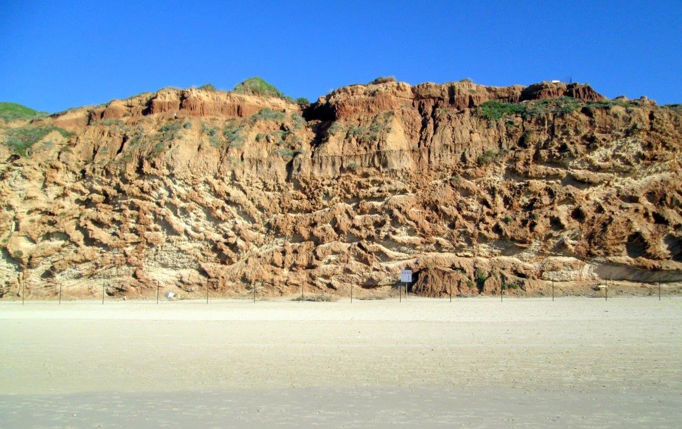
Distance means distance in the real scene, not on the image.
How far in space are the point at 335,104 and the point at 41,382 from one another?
82.0 feet

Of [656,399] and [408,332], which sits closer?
[656,399]

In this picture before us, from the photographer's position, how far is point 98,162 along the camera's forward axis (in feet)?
93.4

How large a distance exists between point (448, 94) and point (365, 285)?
546 inches

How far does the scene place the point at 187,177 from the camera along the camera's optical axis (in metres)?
27.1

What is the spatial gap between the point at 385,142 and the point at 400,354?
18.8m

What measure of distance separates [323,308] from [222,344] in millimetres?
7782

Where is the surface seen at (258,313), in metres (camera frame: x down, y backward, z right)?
(3.66, -17.48, -3.05)

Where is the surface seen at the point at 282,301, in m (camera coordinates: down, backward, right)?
(4.03, -21.73, -2.71)

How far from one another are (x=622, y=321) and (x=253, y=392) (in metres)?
11.7

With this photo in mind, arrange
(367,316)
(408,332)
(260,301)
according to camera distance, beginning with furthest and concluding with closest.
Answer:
(260,301), (367,316), (408,332)

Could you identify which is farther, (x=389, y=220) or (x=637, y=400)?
(x=389, y=220)

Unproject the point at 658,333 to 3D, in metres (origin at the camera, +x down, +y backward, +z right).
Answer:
(2.97, -11.75, 7.93)

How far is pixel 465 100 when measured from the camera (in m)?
29.4

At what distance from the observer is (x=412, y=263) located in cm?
2380

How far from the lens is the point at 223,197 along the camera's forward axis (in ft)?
87.5

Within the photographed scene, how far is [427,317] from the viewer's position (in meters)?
15.6

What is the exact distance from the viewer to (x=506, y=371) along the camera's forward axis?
27.4ft

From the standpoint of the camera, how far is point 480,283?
884 inches

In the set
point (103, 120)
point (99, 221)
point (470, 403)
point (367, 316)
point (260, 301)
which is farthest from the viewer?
point (103, 120)

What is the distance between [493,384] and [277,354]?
177 inches

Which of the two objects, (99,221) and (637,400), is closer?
(637,400)

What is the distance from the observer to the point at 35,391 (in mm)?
7582
